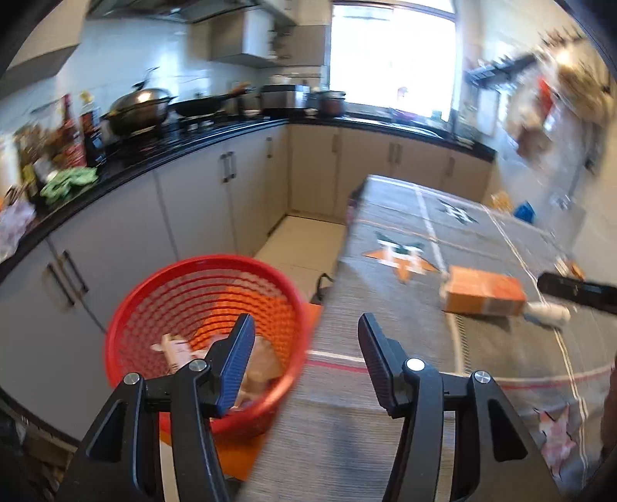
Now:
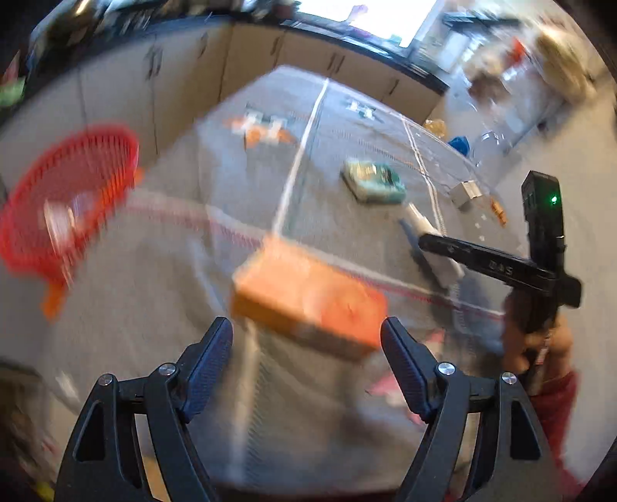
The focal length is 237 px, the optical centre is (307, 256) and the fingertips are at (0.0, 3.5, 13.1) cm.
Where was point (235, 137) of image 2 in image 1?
[389, 274]
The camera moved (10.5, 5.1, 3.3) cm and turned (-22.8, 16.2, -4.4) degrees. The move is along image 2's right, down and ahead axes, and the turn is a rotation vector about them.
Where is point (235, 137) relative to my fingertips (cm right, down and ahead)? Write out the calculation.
In image 1: (389, 274)
Lens distortion: too large to triangulate
Depth ≈ 24.0 cm
Right of the camera ≈ -8.2 cm
Down from the camera ≈ -13.7 cm
Offset = (right, down, depth) - fingertips = (-8.2, -13.7, 24.0) - (0.0, 3.5, 13.1) = (-8.2, -17.2, 10.9) cm
Between the fingers? no
